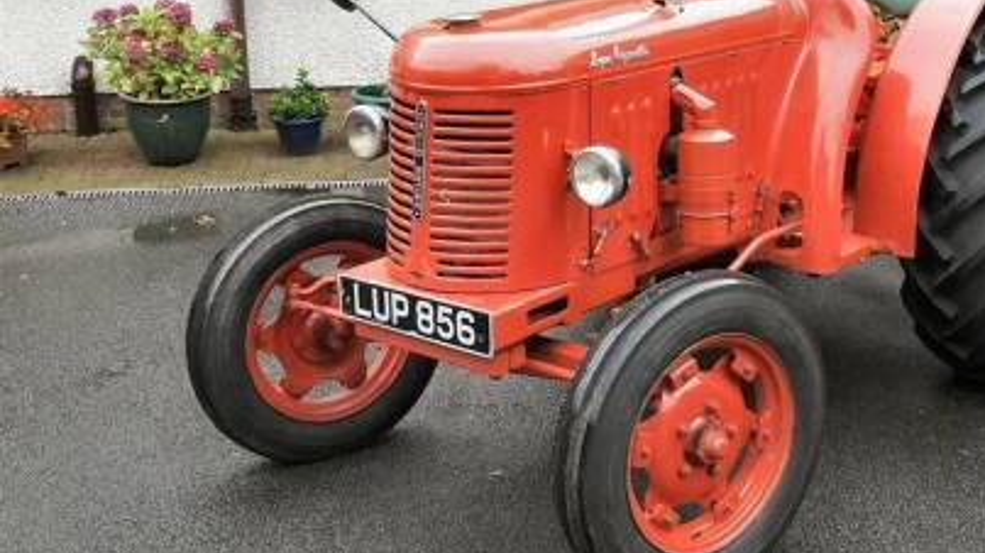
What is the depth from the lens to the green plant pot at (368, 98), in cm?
711.9
